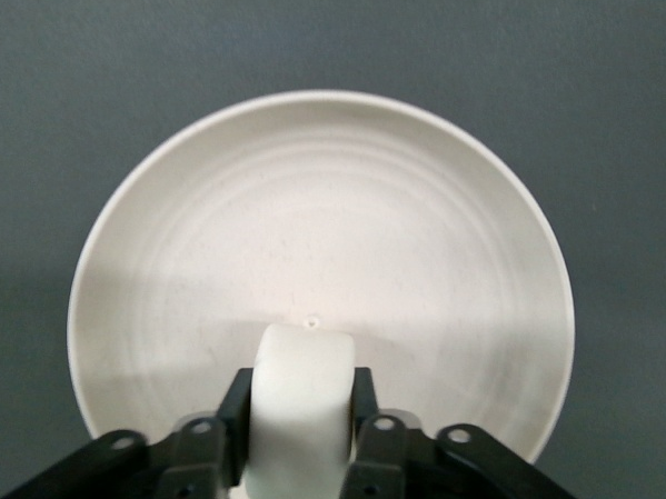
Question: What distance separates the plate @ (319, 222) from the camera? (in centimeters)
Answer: 18.5 centimeters

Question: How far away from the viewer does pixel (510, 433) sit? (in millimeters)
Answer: 179 millimeters

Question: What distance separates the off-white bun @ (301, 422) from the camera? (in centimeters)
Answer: 13.2 centimeters

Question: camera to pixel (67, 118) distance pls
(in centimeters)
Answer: 17.8 centimeters

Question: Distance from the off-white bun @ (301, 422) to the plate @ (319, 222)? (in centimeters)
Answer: 8.4 centimeters

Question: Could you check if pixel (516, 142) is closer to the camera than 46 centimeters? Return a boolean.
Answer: true

